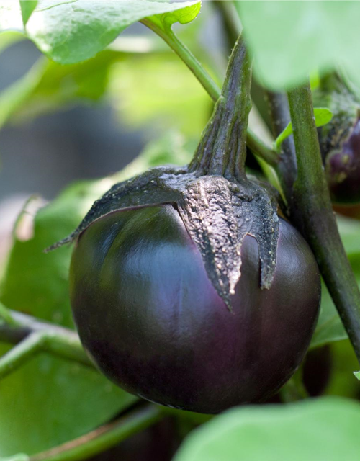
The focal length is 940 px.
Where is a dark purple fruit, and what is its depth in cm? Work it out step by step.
Position in the image: (186, 312)
Edges: (70, 278), (307, 345)
Size in pixels = sqrt((307 - 70)^2 + (345 - 278)^2) = 246 px
Real size ≈ 9.1 cm
Distance from the camera = focal length * real size / size in pixels = 940 * 9.1 / 246 = 34.8 cm
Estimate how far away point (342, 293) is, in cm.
37.7
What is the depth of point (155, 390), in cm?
35.1
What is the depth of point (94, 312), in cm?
35.3
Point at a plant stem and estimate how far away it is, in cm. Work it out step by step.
Position in the image: (207, 83)
Edges: (145, 19), (275, 163)
Size in pixels = sqrt((275 - 145)^2 + (163 - 19)^2) = 194 px
Real size ≈ 8.2 cm
Distance from the camera = focal length * real size / size in pixels = 940 * 8.2 / 194 = 39.7 cm
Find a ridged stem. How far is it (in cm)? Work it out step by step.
Position in the image: (228, 123)
Edges: (217, 173), (241, 38)
Size in pixels = sqrt((241 - 217)^2 + (173 - 38)^2) = 137 px
Real size ≈ 5.5 cm
Distance from the camera = focal length * real size / size in pixels = 940 * 5.5 / 137 = 37.7 cm
